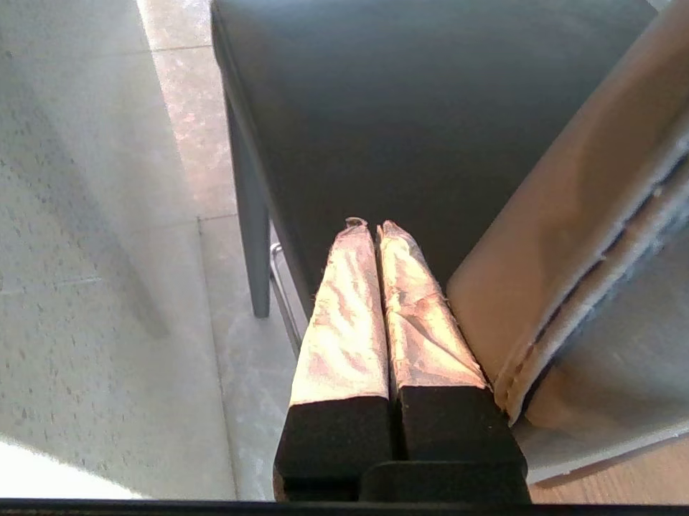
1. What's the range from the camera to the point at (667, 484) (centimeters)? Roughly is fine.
roughly 80 centimeters
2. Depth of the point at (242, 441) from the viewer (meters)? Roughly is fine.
roughly 0.75 meters
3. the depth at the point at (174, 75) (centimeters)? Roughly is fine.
roughly 125 centimeters
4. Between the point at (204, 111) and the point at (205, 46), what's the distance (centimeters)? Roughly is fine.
roughly 27 centimeters
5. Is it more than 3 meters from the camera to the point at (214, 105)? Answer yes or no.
no
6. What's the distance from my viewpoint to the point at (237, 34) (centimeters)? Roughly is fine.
roughly 37 centimeters
